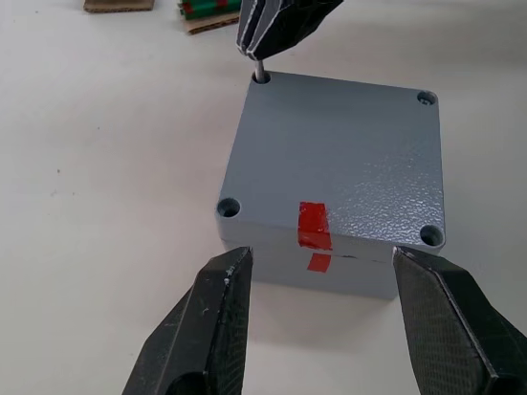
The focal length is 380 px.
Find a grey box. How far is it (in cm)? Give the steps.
Location: (351, 147)
Edge pixels: (225, 172), (442, 199)
Span in the image = √((442 − 225)² + (199 − 172)²) = 219 px
Actual span ≈ 7.4 cm
Distance = focal length × actual span / span in the image = 380 × 7.4 / 219 = 12.8 cm
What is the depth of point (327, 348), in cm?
15.6
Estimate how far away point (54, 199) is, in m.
0.18
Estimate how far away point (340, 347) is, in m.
0.16
